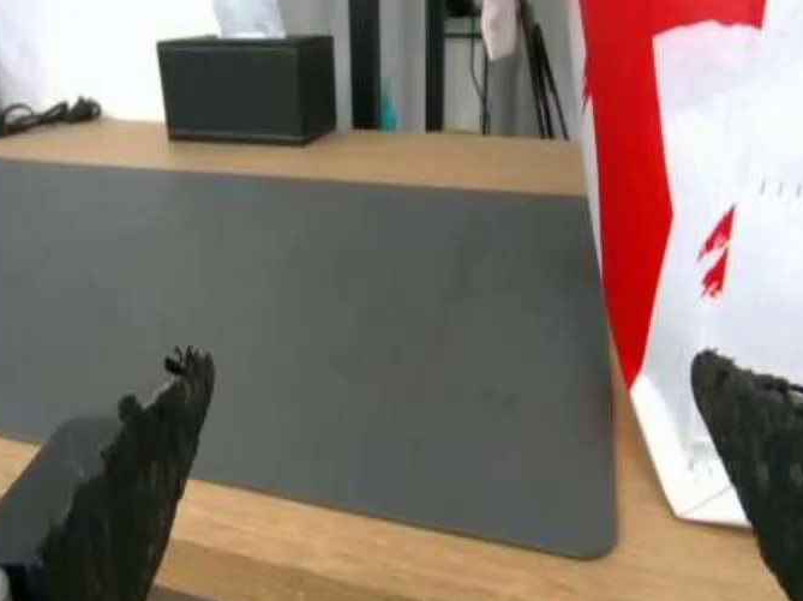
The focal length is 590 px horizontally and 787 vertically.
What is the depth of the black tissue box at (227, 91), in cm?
78.8
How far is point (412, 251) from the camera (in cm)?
47.1
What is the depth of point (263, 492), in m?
0.261
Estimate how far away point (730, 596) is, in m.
0.213
